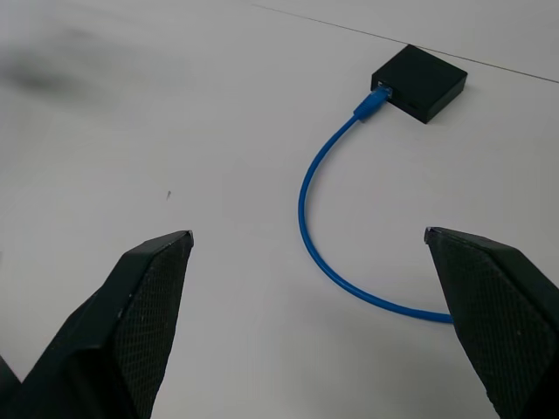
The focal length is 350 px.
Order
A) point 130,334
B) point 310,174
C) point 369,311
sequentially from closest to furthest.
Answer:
point 130,334, point 369,311, point 310,174

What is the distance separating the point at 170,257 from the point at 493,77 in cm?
29.4

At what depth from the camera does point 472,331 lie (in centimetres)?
7.8

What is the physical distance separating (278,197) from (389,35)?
0.615 feet

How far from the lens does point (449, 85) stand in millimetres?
254

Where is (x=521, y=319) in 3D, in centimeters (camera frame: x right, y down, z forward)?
(4.6, 2.1, 6.3)

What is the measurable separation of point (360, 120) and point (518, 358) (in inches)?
9.01

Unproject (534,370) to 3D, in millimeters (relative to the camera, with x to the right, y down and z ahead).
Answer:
(46, 29, 60)

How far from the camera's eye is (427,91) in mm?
256

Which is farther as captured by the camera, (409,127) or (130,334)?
(409,127)

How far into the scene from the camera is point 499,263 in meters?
0.072

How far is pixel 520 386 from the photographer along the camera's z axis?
0.064 metres

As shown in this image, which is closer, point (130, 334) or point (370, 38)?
point (130, 334)

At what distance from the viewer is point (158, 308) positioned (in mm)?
74

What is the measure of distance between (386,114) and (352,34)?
0.101 m

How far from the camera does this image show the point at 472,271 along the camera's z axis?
7.9 centimetres

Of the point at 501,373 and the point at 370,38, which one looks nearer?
the point at 501,373

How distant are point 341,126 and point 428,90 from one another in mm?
69

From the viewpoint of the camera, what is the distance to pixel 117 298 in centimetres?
6.3

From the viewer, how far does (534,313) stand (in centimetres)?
6.1

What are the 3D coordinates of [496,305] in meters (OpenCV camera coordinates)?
(0.046, 0.020, 0.070)

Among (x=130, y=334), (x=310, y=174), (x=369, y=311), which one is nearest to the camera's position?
(x=130, y=334)

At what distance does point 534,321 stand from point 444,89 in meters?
0.235
